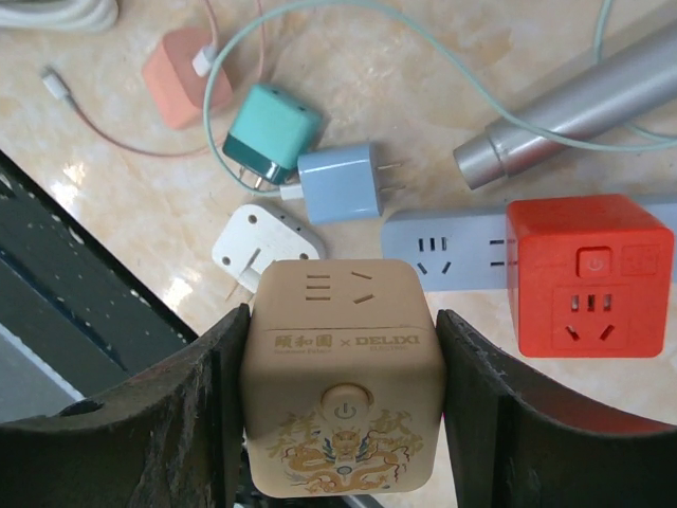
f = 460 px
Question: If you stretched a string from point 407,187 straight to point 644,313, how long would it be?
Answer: 0.142m

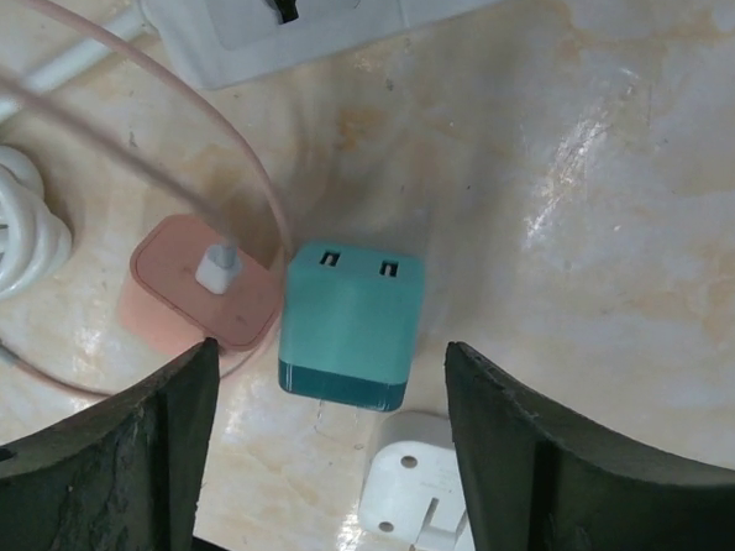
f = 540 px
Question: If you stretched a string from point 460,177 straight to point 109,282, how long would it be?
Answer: 0.131m

